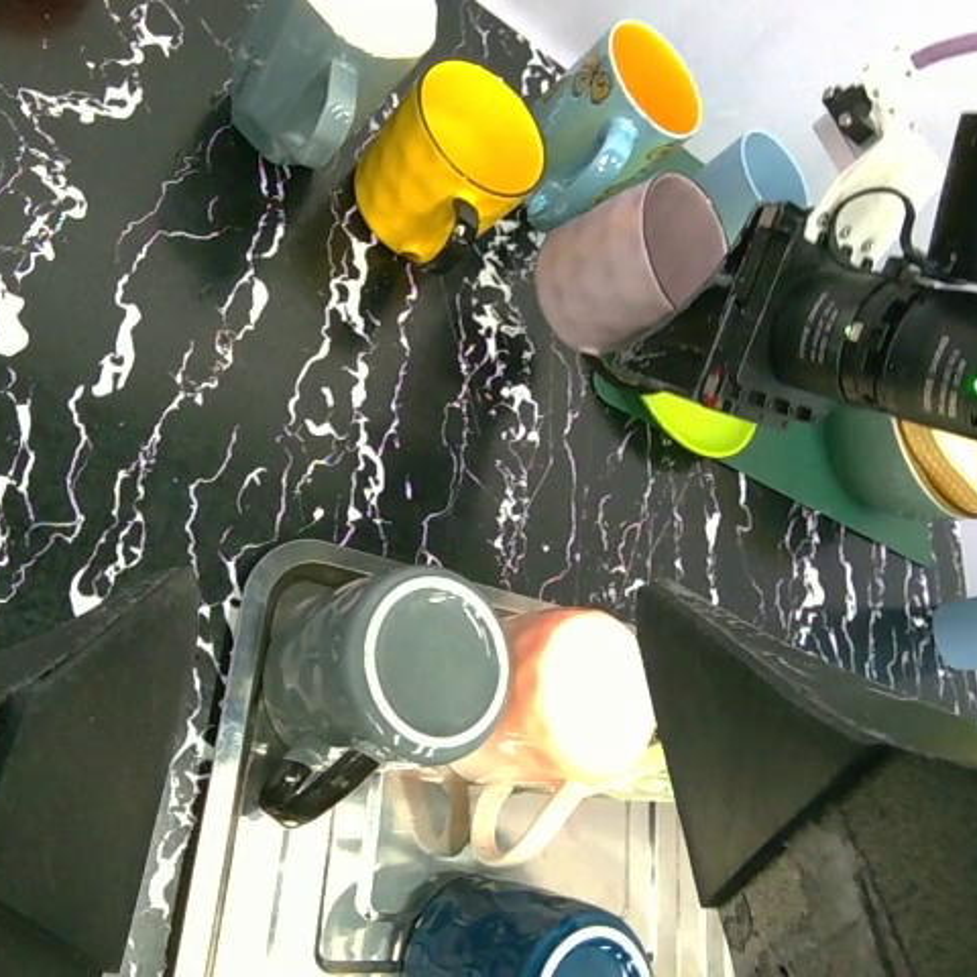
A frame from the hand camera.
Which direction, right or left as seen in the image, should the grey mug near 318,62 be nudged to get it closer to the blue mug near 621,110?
Right

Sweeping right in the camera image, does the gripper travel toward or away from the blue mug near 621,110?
Toward

